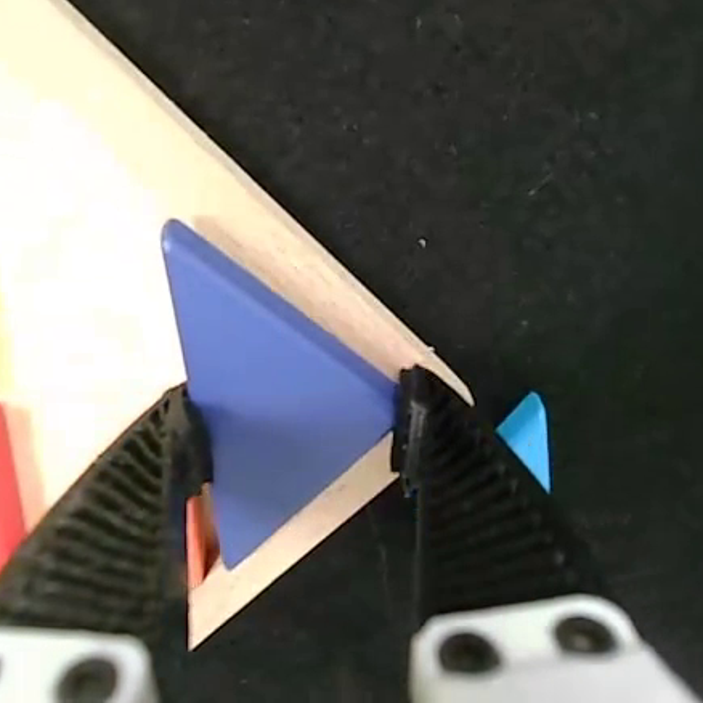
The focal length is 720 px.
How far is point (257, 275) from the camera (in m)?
0.126
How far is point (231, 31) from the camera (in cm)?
11.5
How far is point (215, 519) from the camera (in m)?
0.137
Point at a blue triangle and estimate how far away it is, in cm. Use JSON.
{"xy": [292, 405], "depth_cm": 12.5}
